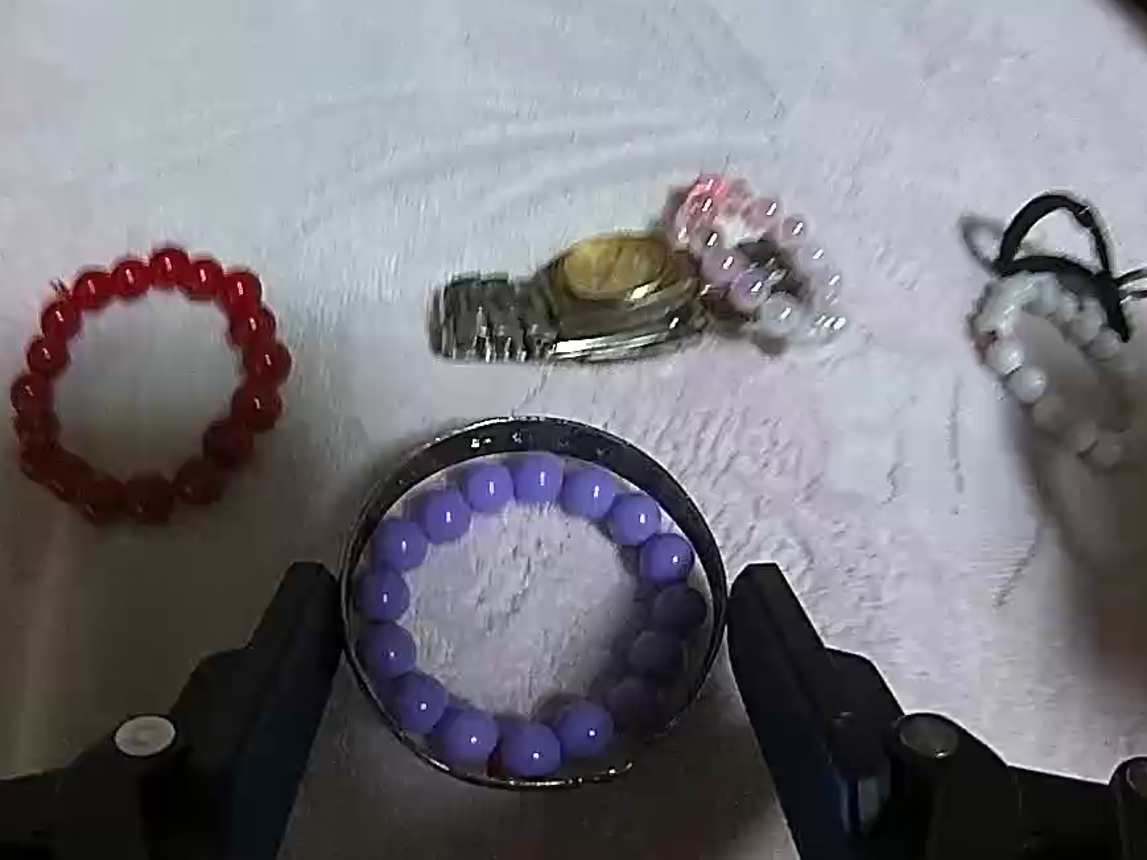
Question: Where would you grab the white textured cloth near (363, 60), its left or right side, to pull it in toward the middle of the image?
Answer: right

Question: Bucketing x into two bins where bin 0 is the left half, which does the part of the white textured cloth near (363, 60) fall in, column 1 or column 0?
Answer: column 0

